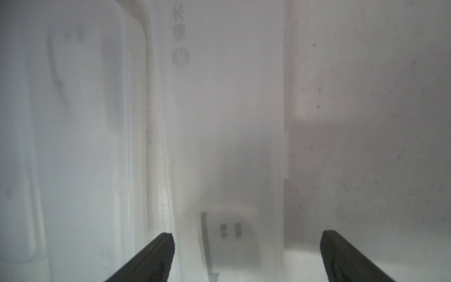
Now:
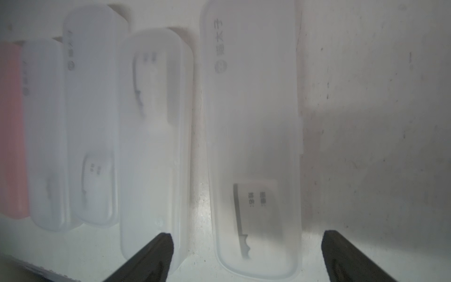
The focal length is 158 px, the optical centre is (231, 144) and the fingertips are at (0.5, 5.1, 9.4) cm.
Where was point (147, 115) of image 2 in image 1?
[75, 116]
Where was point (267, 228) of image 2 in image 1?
[244, 261]
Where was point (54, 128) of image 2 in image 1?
out of view
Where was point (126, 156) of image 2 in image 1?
[49, 173]
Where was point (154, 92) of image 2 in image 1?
[84, 84]
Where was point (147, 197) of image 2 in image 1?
[84, 228]
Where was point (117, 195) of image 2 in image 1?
[42, 223]
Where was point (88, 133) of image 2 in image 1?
out of view
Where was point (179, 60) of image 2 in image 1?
[121, 41]
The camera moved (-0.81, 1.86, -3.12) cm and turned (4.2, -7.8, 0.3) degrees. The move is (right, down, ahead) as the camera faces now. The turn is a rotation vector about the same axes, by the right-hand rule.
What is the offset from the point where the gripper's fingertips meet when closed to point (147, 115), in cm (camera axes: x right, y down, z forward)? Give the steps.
Match in image 1: (75, 116)
Lens distortion: small
With the camera's turn undone = (75, 116) rotated by (-4.2, 7.8, -0.3) degrees = (114, 131)
Parallax in x = 114 − 147 = -33 px
Pixels from centre = 114 − 231 = -117 px
Depth = (focal length × move right − pixels from centre × move ahead) ÷ parallax = (158 × (-0.81) − (-117) × (-3.12)) ÷ (-33) = (-127.98 − 365.04) ÷ (-33) = -493.02 ÷ (-33) = 14.9 cm
Right of the camera ≈ -8.0 cm
Down from the camera ≈ -2.6 cm
Offset = (right, down, depth) − fingertips = (-8.0, -2.6, 14.9) − (0.5, 5.1, 9.4) = (-8.5, -7.7, 5.5) cm
If I closed now, would that point be between the fingertips? no
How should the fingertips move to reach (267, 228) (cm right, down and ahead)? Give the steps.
Match in image 1: (244, 261)
Lens distortion: small
With the camera's turn undone = (244, 261) rotated by (-4.2, 7.8, -0.3) degrees = (268, 283)
Parallax in y = 283 − 228 = 55 px
Pixels from centre = 283 − 144 = 139 px
Depth = (focal length × move down − pixels from centre × move ahead) ÷ parallax = (158 × 1.86 − 139 × (-3.12)) ÷ 55 = (293.88 − (-433.68)) ÷ 55 = 727.56 ÷ 55 = 13.2 cm
Right of the camera ≈ 3.0 cm
Down from the camera ≈ 6.5 cm
Offset = (right, down, depth) − fingertips = (3.0, 6.5, 13.2) − (0.5, 5.1, 9.4) = (2.5, 1.4, 3.8) cm
If I closed now, would that point be between the fingertips? no
